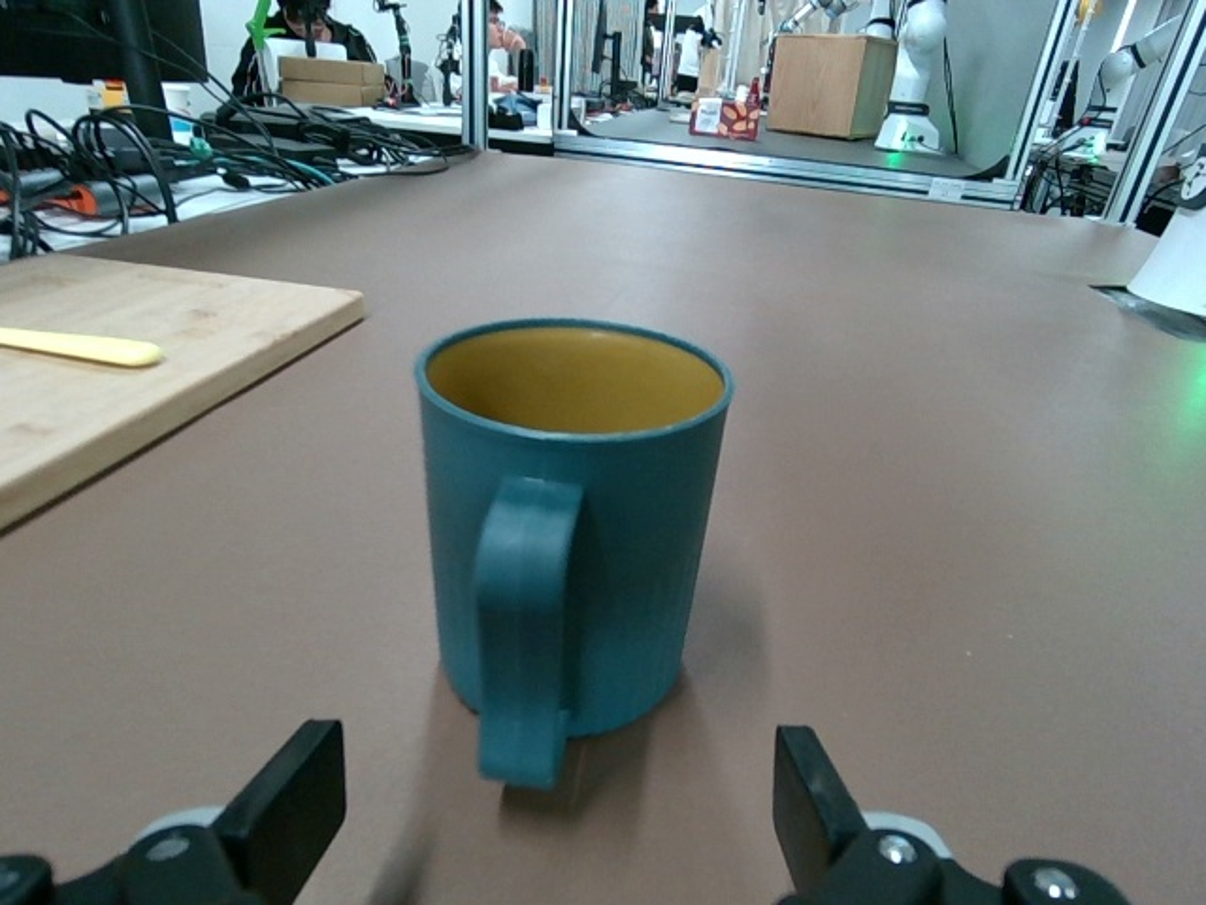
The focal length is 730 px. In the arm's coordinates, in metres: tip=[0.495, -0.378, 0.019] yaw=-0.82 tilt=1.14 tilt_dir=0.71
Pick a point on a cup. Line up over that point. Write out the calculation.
Cup: pixel (571, 532)
Going straight down, the gripper lands at: (562, 736)
Gap right in the picture ≈ 0.000 m
Gap up in the picture ≈ 0.008 m
Picture right, in the arm's axes = (cos(yaw), sin(yaw)) = (cos(-0.82), sin(-0.82)) = (0.682, -0.731)
Picture up, in the arm's axes = (-sin(yaw), cos(yaw)) = (0.731, 0.682)
Move = gap right · picture right + gap up · picture up = 0.000 · (0.682, -0.731) + 0.008 · (0.731, 0.682) = (0.006, 0.005) m
New position = tip + move = (0.495, -0.378) + (0.006, 0.005) = (0.501, -0.373) m
Distance to move = √(0.006² + 0.005²) = 0.008 m
Lined up to begin with (within 0.02 m)? 0.008 < 0.02, so yes
